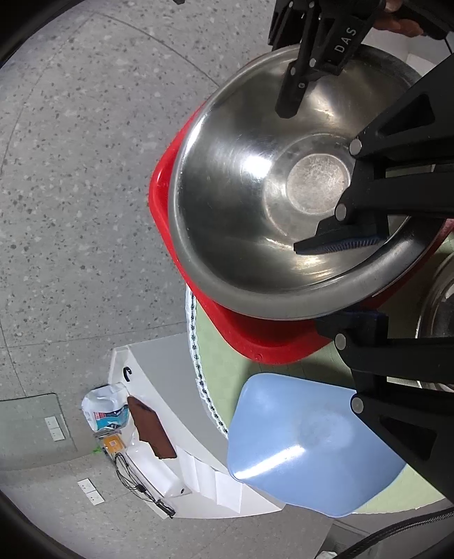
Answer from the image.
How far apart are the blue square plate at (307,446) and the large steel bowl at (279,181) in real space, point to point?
12.7 in.
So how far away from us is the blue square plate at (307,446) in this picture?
8.6 in.
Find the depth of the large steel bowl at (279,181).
6.7 in.
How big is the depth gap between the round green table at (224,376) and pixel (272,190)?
4.8 in.
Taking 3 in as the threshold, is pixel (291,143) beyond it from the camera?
Yes.
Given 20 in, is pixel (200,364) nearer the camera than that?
Yes.
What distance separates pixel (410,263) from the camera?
2.4 in.
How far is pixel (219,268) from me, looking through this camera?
5.0 in.
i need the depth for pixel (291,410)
9.5 in.
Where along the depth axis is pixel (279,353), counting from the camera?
5.8 in.
